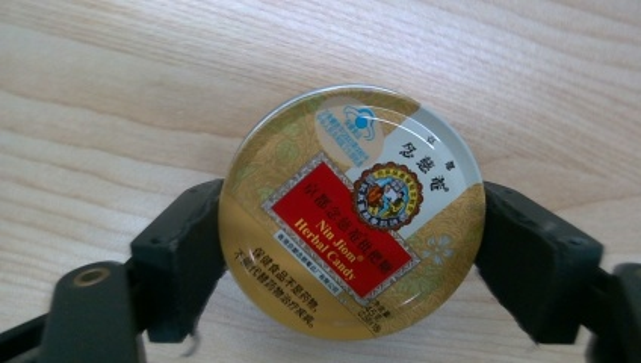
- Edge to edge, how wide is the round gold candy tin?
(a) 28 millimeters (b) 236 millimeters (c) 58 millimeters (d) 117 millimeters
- c
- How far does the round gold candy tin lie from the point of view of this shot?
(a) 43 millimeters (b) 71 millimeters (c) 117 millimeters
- b
